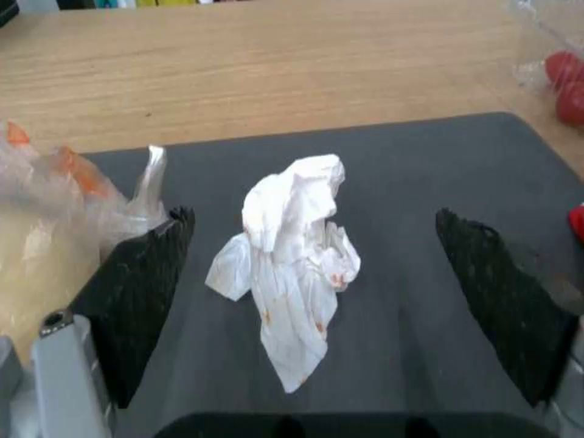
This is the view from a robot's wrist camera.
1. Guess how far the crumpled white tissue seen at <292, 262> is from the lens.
about 125 millimetres
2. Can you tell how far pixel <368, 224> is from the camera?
about 176 millimetres
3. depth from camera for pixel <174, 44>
about 307 millimetres
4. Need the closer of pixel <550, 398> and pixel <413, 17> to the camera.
pixel <550, 398>
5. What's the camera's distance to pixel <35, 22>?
about 335 millimetres
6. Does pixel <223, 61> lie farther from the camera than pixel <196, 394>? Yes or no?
yes
